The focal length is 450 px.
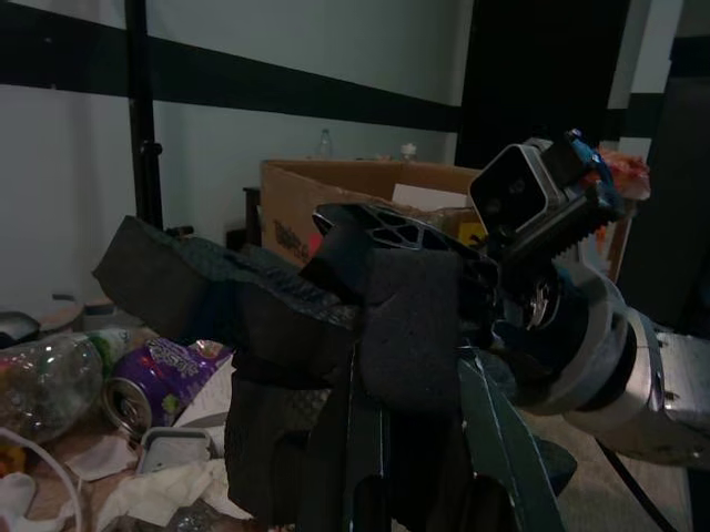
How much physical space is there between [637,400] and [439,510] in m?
0.168

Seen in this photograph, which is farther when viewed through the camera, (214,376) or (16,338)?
(16,338)

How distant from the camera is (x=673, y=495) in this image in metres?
0.356

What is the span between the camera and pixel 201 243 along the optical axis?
10.8 centimetres

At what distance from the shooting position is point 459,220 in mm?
384

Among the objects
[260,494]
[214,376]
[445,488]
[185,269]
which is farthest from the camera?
[214,376]

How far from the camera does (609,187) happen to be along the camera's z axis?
0.624 ft

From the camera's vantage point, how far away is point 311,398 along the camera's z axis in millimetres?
110

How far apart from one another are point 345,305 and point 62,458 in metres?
0.331

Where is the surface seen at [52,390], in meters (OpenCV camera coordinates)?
(-0.209, 0.086, 0.295)

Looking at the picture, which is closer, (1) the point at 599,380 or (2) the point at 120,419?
(1) the point at 599,380

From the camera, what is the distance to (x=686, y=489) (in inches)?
14.17

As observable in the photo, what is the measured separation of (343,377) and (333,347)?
0.023 m

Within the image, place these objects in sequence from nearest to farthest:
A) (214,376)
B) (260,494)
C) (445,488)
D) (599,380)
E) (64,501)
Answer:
(445,488) → (260,494) → (599,380) → (64,501) → (214,376)

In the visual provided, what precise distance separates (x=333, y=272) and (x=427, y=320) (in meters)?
0.041

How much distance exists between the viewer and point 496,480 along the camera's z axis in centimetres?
6.4

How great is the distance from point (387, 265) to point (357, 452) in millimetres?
34

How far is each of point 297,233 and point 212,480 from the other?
1.228 feet

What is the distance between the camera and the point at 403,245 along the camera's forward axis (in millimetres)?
150

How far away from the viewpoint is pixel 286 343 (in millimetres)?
109

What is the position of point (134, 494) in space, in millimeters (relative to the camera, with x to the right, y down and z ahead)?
(-134, 136, 257)

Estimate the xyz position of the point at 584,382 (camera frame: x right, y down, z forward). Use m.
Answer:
(0.093, 0.051, 0.186)

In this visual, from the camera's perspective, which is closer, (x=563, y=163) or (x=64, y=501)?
(x=563, y=163)
